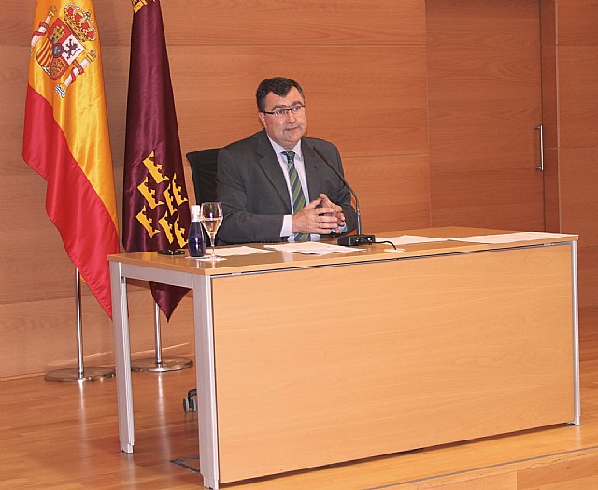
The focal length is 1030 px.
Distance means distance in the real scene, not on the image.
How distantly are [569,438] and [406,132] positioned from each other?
302 centimetres

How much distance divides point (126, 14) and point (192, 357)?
1928 mm

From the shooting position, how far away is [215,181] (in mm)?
4488

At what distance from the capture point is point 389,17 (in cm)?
636

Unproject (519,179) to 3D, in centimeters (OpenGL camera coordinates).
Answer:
(151, 45, -705)

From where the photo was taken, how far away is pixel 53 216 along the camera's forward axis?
16.9 ft

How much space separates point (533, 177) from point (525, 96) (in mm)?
551

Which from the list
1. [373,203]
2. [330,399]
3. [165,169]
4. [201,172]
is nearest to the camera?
[330,399]

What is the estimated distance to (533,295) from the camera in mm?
3879

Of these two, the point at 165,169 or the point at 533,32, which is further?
the point at 533,32

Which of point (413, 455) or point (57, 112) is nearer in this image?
point (413, 455)

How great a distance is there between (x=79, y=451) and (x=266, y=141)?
151 centimetres

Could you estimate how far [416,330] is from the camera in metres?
3.65

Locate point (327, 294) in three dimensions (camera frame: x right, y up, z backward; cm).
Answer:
(10, -17, -348)

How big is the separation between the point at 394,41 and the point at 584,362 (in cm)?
235

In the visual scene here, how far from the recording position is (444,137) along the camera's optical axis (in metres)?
6.77

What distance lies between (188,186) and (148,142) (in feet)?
2.14

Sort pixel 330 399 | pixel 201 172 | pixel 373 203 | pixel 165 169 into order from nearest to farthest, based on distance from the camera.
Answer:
pixel 330 399, pixel 201 172, pixel 165 169, pixel 373 203

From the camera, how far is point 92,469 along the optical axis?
3.64 metres

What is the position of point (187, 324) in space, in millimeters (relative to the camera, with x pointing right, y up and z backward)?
(-638, -451, -5906)

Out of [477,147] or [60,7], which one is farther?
[477,147]

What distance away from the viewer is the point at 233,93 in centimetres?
593

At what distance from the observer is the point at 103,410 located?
181 inches
